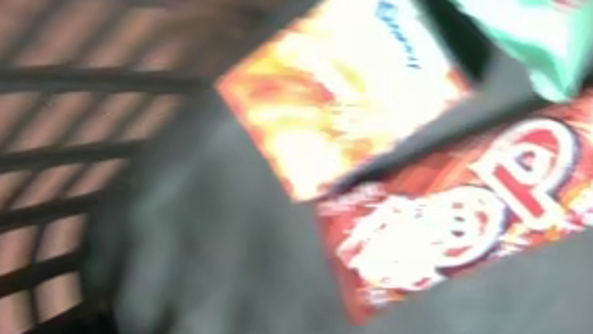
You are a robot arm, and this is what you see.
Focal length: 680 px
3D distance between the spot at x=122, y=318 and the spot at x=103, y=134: 0.095 m
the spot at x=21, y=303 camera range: 0.277 m
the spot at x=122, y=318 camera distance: 0.309 m
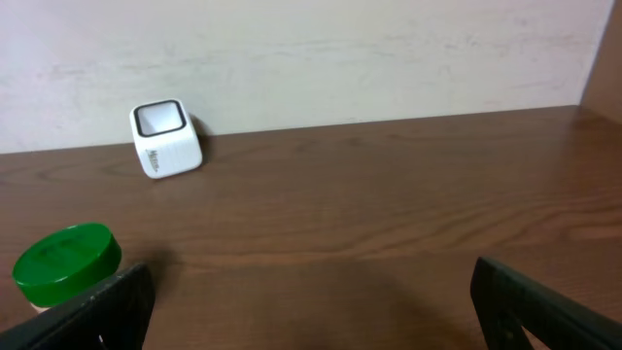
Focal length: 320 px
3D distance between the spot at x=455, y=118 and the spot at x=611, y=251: 0.348 m
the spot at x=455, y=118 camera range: 0.594 m
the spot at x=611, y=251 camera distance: 0.296 m
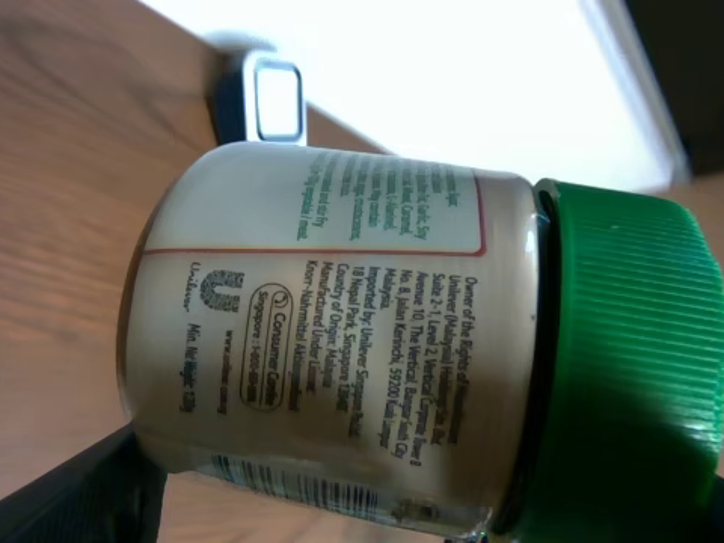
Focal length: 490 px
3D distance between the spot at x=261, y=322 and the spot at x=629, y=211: 0.057 m
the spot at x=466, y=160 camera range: 0.881 m
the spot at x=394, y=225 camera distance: 0.070 m
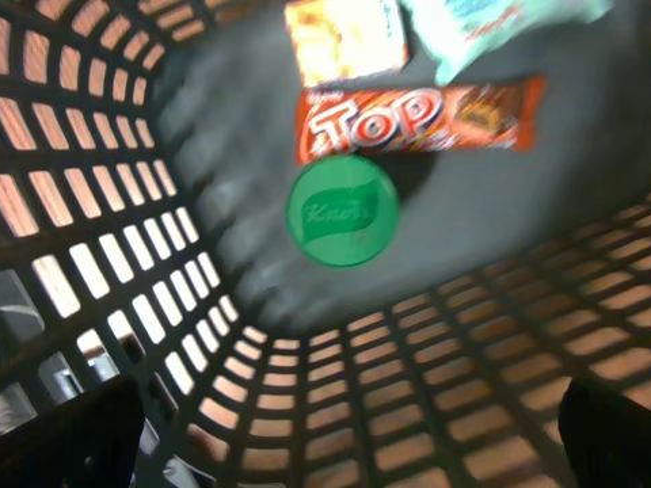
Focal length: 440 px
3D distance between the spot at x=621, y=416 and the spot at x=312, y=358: 0.246 m
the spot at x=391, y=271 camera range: 0.341 m
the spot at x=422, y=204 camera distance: 0.333 m
